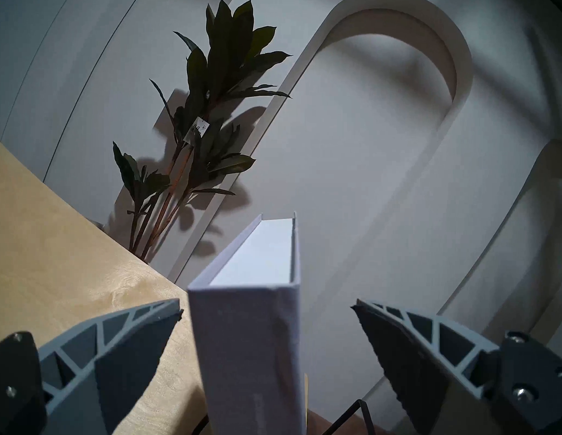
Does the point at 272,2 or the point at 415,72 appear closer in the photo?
the point at 272,2

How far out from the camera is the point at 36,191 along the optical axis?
1.420ft

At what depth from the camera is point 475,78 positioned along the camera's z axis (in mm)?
1169

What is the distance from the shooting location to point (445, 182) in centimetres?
123.0

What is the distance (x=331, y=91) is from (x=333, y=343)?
136.6cm

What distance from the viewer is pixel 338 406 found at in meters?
1.379

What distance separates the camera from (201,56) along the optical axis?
3.344 feet

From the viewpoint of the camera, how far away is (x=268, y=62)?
42.12 inches

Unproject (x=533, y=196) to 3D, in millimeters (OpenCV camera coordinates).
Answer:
(1492, -134, 1339)

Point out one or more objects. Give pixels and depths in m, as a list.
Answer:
- book (251, 356): 0.070 m

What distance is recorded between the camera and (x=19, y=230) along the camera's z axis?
1.069ft

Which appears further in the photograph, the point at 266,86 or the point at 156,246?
the point at 156,246

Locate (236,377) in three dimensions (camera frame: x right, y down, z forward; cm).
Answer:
(-1.3, 4.6, 7.1)

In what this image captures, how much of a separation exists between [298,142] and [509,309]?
1.628 meters

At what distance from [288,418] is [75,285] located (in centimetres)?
37.5

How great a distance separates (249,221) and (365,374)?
1.076 meters

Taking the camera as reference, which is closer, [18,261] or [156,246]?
[18,261]

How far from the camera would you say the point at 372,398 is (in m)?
1.522
